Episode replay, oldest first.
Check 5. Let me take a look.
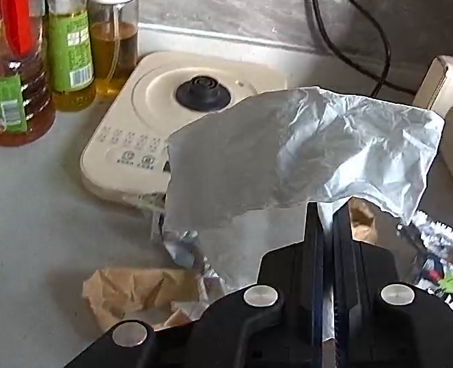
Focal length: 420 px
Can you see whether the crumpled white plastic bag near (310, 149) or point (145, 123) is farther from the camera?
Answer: Point (145, 123)
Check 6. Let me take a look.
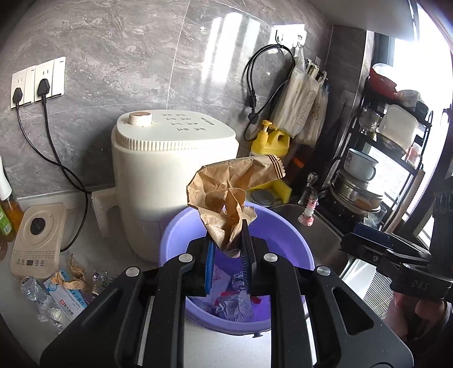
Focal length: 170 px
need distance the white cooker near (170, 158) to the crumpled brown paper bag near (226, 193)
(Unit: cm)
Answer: 12 centimeters
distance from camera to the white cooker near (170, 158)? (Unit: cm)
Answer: 20 centimeters
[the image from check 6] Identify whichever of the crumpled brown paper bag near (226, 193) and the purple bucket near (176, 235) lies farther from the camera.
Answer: The purple bucket
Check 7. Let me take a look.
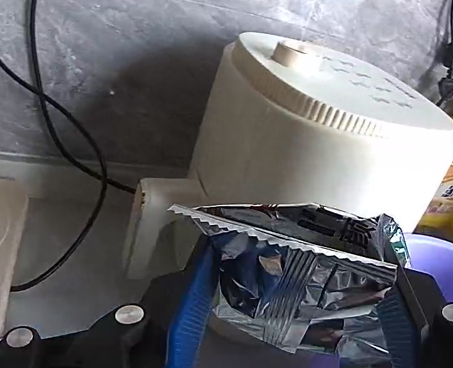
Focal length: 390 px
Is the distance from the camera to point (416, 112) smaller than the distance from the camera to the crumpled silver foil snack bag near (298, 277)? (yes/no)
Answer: No
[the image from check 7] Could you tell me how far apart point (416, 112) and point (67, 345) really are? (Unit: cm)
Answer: 29 centimeters
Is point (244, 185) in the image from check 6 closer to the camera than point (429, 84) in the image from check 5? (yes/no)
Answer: Yes
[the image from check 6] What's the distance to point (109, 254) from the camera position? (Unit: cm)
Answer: 29 centimeters
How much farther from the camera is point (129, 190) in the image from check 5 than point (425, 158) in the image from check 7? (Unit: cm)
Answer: 6 centimeters
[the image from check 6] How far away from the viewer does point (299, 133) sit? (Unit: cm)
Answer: 57 centimeters
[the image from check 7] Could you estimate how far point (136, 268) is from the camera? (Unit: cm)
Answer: 36 centimeters
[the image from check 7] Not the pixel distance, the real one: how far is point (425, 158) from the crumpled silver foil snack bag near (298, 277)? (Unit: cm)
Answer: 21 centimeters
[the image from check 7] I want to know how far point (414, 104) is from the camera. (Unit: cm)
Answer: 30 centimeters
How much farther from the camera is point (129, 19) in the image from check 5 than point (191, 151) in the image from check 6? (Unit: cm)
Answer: 20 centimeters
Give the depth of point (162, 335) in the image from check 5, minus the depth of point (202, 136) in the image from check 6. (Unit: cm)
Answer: -15 centimeters
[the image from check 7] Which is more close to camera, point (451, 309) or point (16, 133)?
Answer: Point (451, 309)
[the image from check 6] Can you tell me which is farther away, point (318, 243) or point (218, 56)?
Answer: Point (318, 243)
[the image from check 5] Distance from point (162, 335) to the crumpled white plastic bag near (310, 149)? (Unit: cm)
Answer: 7 centimeters
